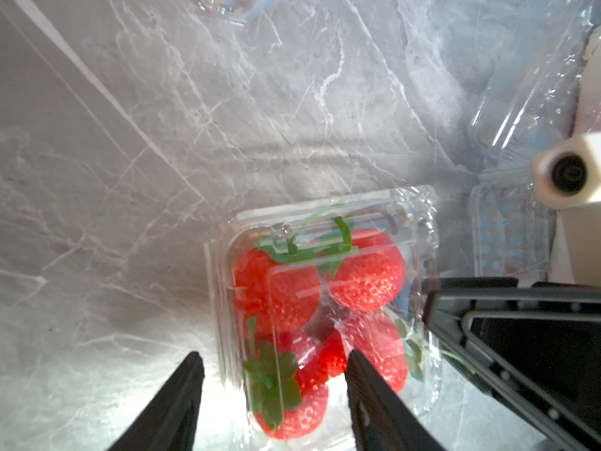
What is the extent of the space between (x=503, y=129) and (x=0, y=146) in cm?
30.7

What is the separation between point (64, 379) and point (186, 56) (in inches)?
5.57

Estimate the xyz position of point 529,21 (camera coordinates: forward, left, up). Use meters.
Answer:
(0.225, -0.189, 0.159)

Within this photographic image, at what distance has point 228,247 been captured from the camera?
0.407 ft

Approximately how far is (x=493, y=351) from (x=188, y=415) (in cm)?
12.2

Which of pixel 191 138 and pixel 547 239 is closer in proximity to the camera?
pixel 191 138

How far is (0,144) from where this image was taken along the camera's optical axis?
0.278 feet

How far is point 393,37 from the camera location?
164 millimetres

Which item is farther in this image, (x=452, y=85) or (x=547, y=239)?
(x=547, y=239)

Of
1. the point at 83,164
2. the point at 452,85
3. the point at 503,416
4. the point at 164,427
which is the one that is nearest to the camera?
the point at 164,427

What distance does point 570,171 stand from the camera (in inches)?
6.10

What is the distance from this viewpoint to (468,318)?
4.67 inches

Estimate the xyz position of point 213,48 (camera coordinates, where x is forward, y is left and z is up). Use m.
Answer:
(0.117, 0.042, 0.080)

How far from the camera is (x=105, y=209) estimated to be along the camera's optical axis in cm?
10.0

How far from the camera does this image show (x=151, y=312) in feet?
0.361

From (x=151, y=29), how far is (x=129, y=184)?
2.56 inches

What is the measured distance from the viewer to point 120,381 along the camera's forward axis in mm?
106

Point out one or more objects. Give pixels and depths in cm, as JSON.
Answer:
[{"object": "filled container", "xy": [420, 203], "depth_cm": 18.0}]
